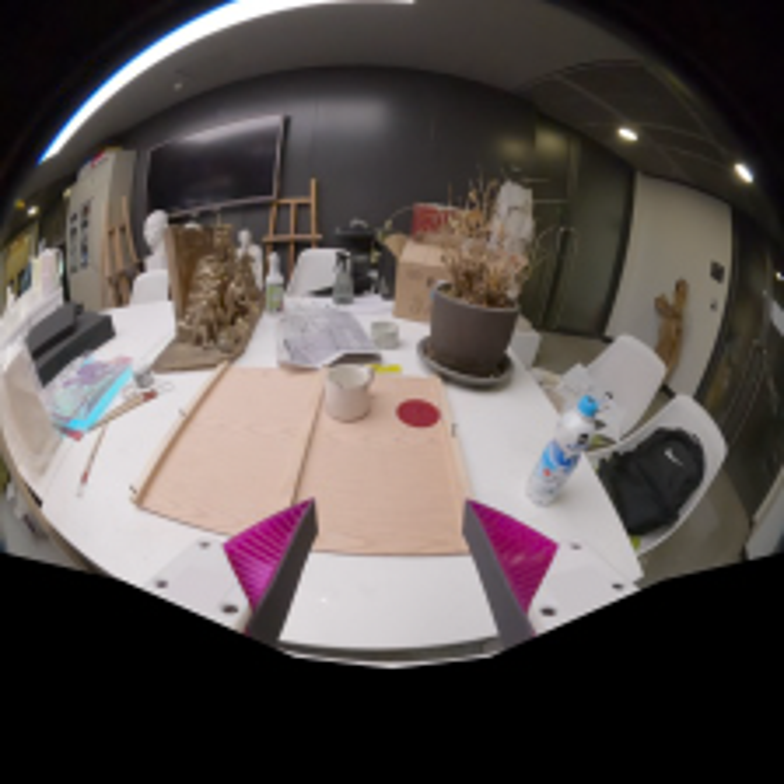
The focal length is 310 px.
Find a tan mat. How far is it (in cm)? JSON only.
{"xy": [316, 456], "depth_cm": 51.1}
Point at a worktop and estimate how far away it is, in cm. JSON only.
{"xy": [386, 603], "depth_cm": 31.2}
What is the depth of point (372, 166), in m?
2.07
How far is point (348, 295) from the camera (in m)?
1.16
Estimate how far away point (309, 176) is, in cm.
205.2
